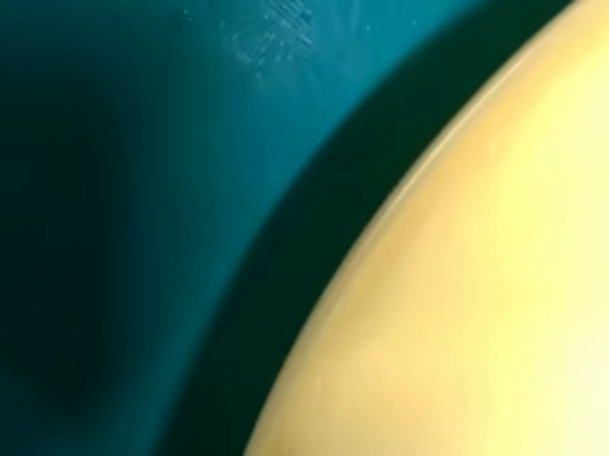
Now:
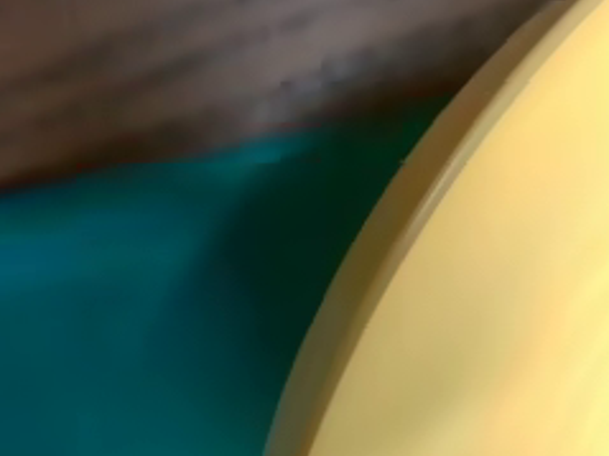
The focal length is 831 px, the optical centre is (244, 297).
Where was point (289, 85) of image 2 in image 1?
out of view
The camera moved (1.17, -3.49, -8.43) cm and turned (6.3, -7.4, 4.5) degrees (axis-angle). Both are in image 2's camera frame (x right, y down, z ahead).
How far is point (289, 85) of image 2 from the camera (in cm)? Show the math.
Same point in image 1: out of view, so can't triangulate
Depth by eye: about 16.7 cm
